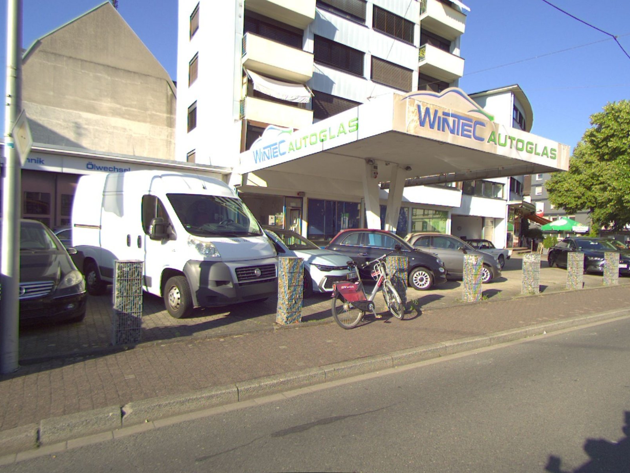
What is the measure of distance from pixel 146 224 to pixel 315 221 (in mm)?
13861

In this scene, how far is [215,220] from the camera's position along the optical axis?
8.30 m

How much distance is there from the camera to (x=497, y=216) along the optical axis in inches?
1141

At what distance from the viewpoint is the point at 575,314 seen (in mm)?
7511

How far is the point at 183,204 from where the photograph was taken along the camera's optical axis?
316 inches

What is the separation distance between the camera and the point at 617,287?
11225 mm

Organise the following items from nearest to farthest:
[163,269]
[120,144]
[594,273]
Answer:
1. [163,269]
2. [594,273]
3. [120,144]

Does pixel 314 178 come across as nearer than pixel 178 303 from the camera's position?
No

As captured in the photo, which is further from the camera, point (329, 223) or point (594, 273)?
point (329, 223)

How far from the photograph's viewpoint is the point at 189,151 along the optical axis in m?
23.0

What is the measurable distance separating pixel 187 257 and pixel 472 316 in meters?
5.00

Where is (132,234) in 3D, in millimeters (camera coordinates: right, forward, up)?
(-3260, 6948, 30)

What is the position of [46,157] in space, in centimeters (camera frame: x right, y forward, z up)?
(-967, 1401, 275)

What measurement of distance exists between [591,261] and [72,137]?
3519 cm

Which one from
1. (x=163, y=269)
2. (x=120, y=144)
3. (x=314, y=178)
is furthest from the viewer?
(x=120, y=144)

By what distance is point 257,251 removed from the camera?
22.4 ft

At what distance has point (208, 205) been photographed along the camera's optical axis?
839 centimetres

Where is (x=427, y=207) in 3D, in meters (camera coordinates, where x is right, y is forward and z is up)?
(7.06, 24.39, 1.73)

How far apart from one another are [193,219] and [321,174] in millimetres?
11527

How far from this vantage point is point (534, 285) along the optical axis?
33.0ft

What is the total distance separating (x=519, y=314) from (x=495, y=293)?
6.35 feet

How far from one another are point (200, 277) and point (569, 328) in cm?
630
